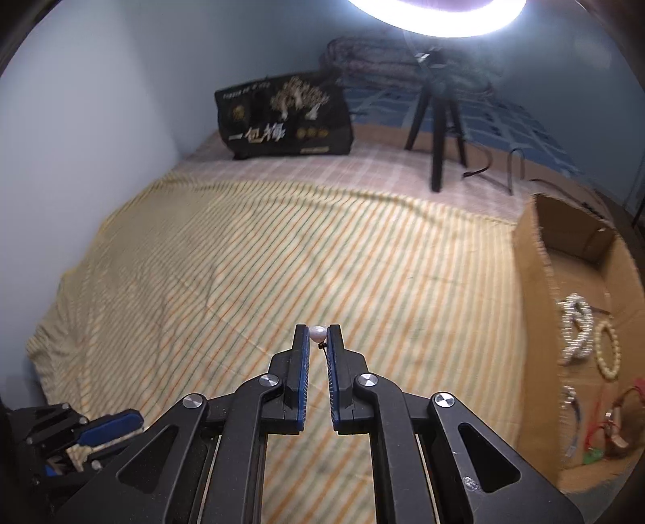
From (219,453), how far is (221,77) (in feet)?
2.467

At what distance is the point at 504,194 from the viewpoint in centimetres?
27.1

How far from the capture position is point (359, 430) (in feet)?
0.219

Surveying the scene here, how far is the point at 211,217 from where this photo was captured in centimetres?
31.1

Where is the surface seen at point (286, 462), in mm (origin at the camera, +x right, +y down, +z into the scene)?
(-21, 131, 129)

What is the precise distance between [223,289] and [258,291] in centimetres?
3.8

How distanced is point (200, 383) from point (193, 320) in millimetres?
64

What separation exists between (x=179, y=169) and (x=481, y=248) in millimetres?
569

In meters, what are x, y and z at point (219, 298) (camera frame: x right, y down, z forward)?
(-0.093, 0.029, 0.224)

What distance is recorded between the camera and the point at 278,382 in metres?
0.078

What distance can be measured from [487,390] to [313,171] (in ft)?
1.135

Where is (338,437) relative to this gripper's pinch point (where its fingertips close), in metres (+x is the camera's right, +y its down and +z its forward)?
(0.013, 0.076, 0.008)

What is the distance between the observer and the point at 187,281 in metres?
0.244

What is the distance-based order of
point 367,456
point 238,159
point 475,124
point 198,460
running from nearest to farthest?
point 198,460 → point 367,456 → point 238,159 → point 475,124

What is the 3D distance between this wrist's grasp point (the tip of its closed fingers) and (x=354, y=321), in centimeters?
6.8

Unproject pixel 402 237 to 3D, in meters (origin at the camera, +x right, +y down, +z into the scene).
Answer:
(0.087, -0.031, 0.240)

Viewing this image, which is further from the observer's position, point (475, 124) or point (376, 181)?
point (475, 124)

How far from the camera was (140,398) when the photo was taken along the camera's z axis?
16.4cm

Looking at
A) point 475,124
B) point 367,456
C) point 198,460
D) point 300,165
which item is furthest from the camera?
point 475,124

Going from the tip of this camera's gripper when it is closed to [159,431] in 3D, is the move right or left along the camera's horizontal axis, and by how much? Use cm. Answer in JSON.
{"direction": "left", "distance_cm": 4.6}

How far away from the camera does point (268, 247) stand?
260 millimetres

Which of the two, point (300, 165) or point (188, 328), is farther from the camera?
point (300, 165)

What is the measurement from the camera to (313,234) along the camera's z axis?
0.856 feet

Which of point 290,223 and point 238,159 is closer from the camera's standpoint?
point 290,223

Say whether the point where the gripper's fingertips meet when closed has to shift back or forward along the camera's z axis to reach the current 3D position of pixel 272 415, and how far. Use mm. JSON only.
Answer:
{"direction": "back", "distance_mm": 63}

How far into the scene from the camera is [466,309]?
179 millimetres

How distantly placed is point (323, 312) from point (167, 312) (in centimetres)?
16.2
